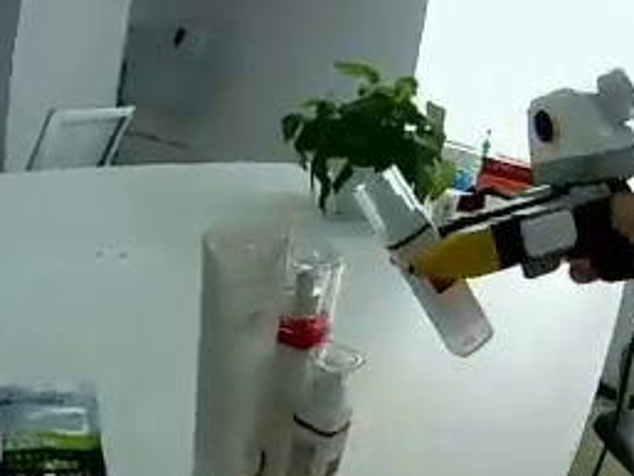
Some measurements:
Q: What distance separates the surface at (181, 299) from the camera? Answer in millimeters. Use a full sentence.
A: The distance from the camera to the surface at (181, 299) is 587 millimeters.
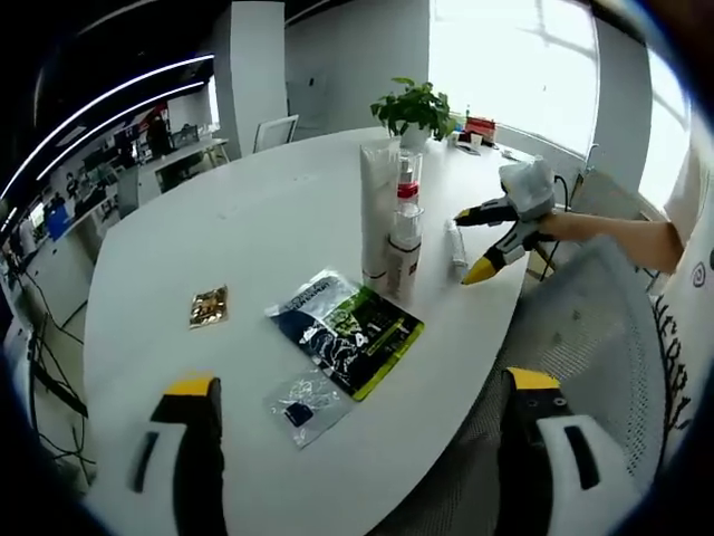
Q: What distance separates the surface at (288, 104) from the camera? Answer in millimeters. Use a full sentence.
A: The distance from the camera to the surface at (288, 104) is 2885 millimeters.
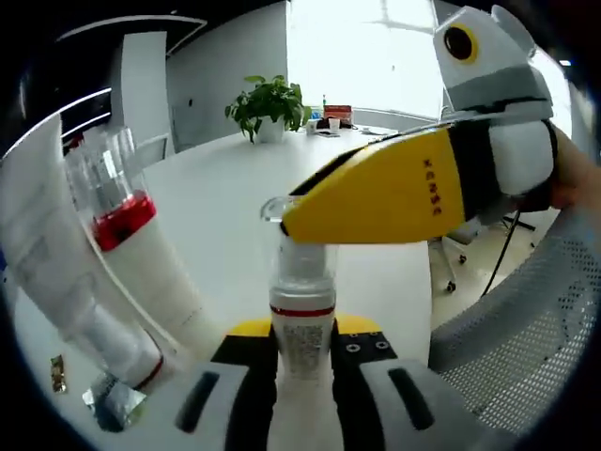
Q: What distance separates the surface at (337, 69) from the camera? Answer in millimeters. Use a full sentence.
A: The distance from the camera to the surface at (337, 69) is 1669 millimeters.
